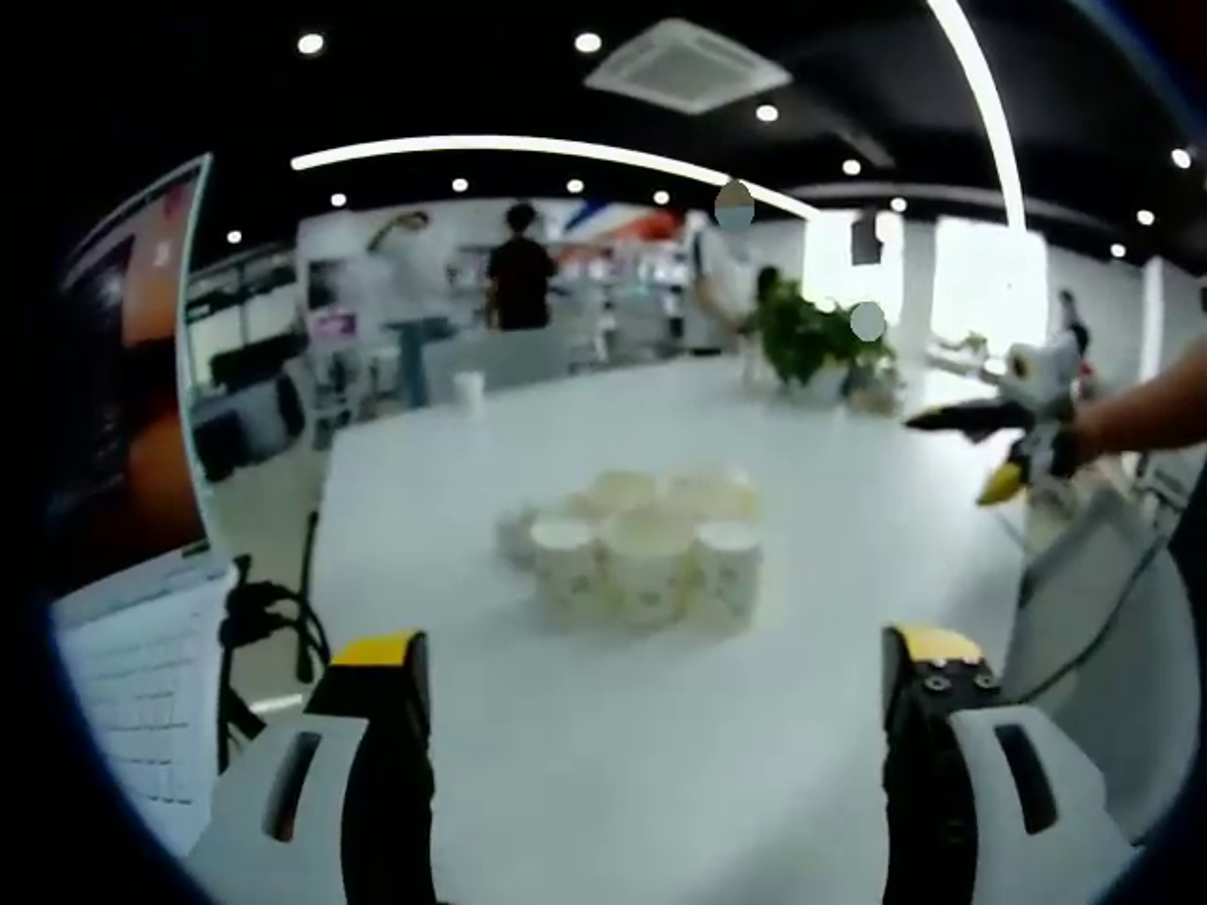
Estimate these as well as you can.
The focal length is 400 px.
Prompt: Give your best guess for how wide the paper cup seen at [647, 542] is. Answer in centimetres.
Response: 6.3 centimetres.

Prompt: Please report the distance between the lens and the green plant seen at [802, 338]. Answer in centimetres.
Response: 84.9 centimetres.

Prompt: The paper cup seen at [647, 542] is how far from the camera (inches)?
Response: 11.8 inches.

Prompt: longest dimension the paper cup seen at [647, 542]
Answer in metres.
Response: 0.099 metres.

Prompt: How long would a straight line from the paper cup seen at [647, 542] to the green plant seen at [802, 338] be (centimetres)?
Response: 74.9 centimetres.

